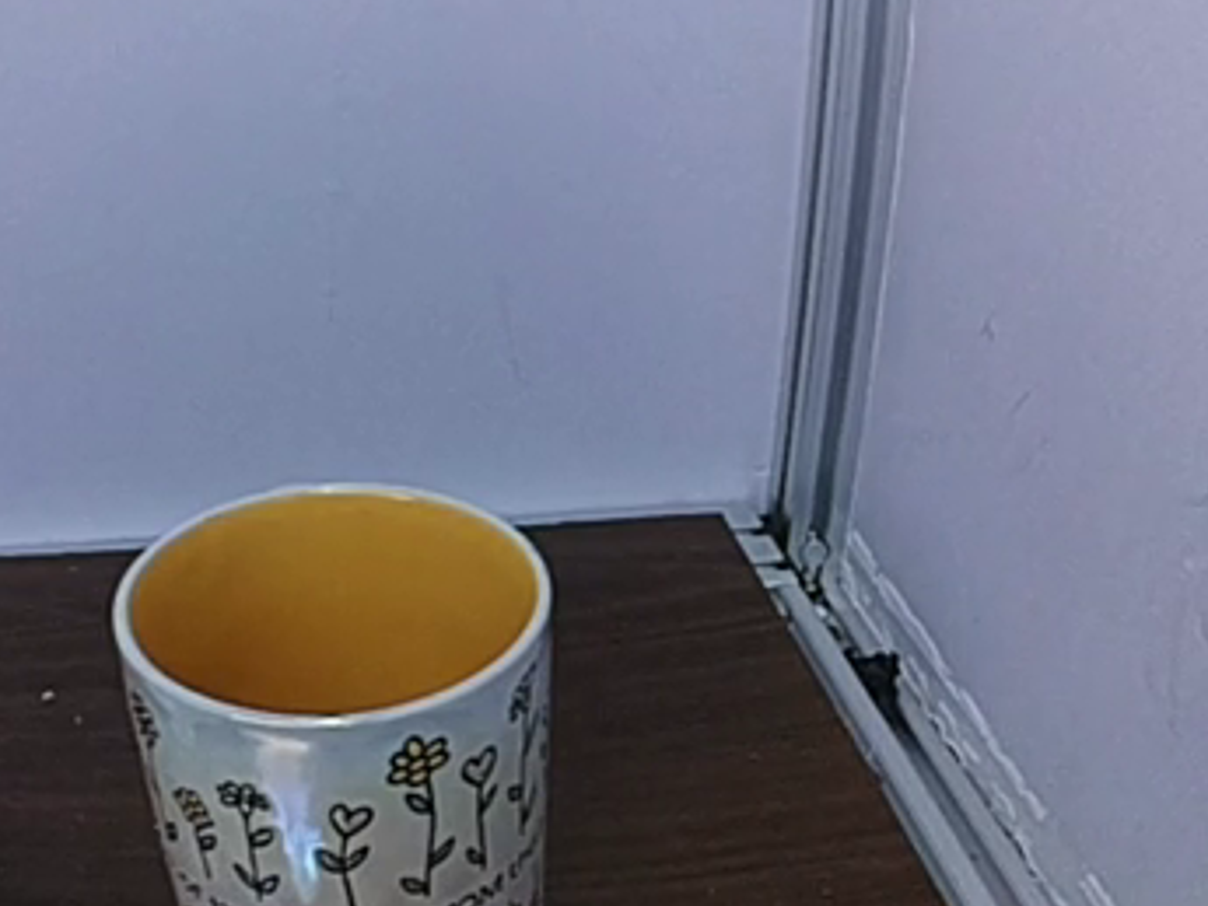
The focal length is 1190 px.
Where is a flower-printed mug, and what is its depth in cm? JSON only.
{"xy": [337, 771], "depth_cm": 20.1}
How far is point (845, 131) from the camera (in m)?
0.45
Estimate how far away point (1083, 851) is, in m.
0.35
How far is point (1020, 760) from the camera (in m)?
0.39
